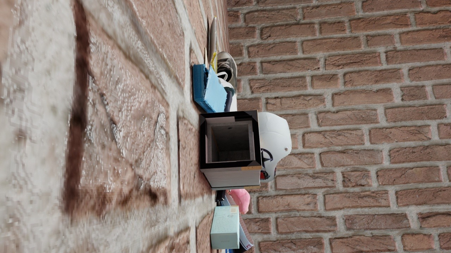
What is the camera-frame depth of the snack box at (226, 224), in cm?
93.6
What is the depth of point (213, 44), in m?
1.144
